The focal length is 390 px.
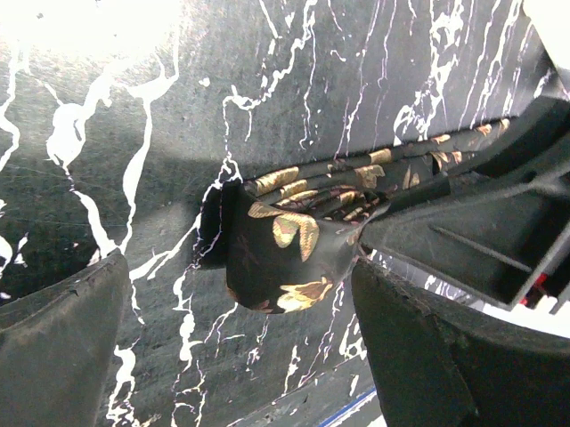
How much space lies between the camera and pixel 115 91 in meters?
0.129

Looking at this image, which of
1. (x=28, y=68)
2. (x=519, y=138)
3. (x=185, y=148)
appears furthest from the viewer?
(x=519, y=138)

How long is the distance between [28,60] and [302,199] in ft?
0.417

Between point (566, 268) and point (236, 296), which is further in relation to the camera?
point (566, 268)

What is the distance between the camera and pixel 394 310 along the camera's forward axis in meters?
0.110

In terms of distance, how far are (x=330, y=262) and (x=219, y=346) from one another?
0.092 metres

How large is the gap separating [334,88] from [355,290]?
0.380ft

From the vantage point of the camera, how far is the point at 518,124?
0.741 feet

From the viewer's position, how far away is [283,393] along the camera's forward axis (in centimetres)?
28.3

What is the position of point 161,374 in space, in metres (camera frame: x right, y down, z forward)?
(-0.063, 0.082, 0.189)

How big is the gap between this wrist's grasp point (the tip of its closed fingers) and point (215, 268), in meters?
0.047

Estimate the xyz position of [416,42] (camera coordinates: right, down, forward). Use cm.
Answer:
(8.2, -10.8, 25.3)

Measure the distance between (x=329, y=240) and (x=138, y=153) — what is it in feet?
0.276

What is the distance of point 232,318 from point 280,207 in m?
0.081

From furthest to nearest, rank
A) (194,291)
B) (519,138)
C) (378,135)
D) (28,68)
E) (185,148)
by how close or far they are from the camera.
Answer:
(378,135) → (519,138) → (194,291) → (185,148) → (28,68)

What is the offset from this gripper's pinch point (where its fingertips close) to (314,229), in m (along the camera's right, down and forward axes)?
(0.030, -0.012, 0.011)

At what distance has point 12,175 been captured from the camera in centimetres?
11.3

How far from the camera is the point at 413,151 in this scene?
28.5cm

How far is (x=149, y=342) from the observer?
0.176 metres

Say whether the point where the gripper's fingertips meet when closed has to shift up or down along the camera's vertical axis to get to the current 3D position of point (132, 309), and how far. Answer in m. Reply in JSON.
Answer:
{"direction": "down", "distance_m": 0.023}

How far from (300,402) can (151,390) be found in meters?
0.160

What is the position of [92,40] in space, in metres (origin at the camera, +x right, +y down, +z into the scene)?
(-0.062, -0.056, 0.118)

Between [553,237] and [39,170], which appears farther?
[553,237]

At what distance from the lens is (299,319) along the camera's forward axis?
10.40 inches

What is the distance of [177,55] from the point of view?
14.1 cm

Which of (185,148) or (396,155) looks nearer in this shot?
(185,148)

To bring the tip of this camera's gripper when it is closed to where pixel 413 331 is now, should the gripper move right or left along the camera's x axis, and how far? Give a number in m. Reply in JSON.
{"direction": "right", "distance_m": 0.049}
